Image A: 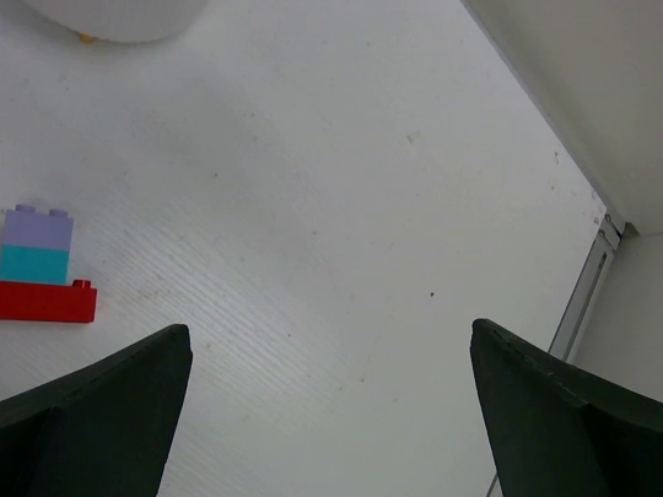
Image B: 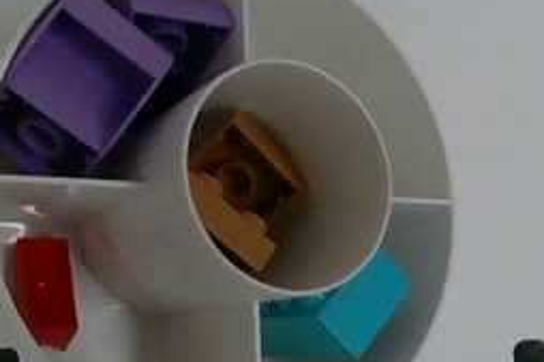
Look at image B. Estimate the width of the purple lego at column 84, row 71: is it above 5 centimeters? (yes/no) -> No
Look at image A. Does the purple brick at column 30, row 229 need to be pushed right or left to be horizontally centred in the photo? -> Right
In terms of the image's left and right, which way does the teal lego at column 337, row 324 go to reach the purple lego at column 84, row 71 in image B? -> Left
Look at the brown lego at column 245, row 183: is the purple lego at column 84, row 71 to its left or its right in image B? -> Left
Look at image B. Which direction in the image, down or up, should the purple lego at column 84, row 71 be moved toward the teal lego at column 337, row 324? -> Down
